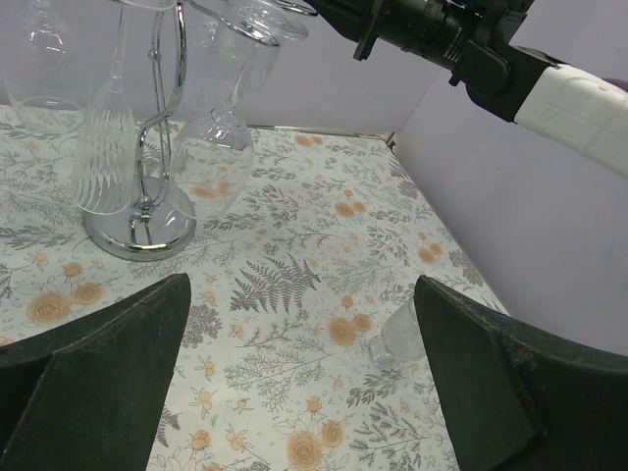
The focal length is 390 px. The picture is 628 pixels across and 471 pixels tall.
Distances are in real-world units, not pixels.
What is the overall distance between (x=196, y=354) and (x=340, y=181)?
469mm

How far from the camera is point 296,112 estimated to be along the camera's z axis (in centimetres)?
85.5

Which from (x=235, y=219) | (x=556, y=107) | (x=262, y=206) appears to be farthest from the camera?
(x=262, y=206)

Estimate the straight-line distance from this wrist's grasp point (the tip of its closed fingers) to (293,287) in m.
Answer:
0.427

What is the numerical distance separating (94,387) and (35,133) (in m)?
0.635

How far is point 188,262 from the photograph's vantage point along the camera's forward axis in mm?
530

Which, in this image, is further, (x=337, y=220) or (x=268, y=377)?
(x=337, y=220)

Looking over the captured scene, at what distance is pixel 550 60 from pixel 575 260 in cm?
44.8

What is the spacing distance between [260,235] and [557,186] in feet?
1.758

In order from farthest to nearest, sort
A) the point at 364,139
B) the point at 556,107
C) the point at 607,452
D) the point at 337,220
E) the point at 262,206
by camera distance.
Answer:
1. the point at 364,139
2. the point at 337,220
3. the point at 262,206
4. the point at 556,107
5. the point at 607,452

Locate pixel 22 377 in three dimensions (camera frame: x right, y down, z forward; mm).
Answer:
(-46, 23, 62)

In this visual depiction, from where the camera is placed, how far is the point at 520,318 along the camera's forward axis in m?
0.750

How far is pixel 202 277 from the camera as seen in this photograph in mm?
524

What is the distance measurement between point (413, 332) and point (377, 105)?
0.635 meters

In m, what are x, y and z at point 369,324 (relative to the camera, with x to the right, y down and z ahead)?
(0.096, 0.129, 0.583)

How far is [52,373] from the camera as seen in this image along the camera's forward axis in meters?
0.069

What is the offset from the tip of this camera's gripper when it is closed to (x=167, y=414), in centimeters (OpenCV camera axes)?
(-14.5, 16.6, 25.2)

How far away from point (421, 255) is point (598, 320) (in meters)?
0.306

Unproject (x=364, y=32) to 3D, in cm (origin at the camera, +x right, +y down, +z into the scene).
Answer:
(5.8, -20.4, 37.8)

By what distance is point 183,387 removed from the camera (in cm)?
42.5

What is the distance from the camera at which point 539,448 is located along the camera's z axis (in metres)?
0.073

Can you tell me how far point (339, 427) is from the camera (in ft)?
1.522

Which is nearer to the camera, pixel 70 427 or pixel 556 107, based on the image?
pixel 70 427

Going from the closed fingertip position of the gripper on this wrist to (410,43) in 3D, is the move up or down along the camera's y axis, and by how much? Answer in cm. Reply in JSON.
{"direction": "up", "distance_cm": 21.7}

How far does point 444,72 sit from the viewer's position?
2.944 feet

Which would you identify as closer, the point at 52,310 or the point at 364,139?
the point at 52,310

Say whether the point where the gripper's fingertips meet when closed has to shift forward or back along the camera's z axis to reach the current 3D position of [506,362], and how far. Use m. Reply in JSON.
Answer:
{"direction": "back", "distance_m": 0.067}
